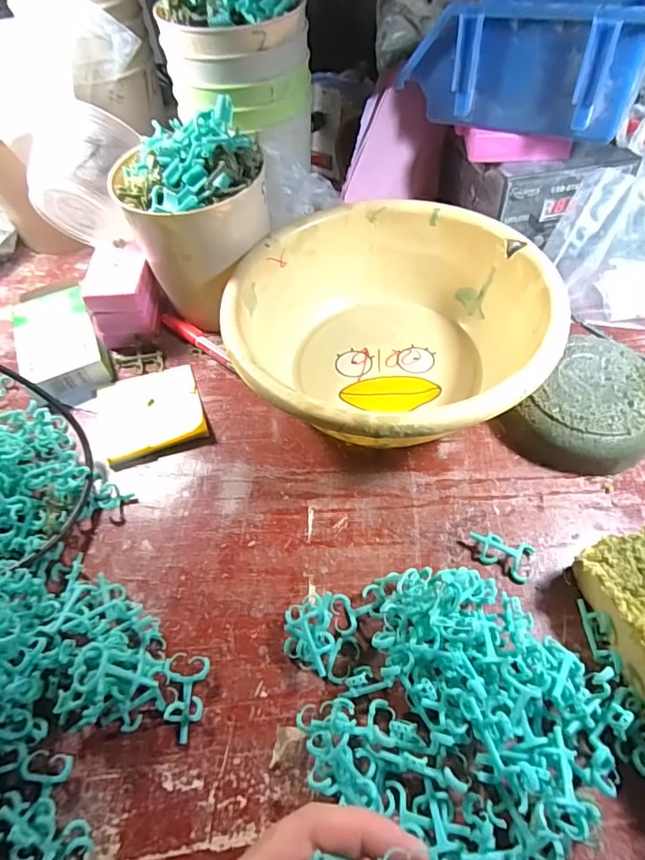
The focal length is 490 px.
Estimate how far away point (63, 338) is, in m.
0.399
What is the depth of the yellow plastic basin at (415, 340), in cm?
36.5
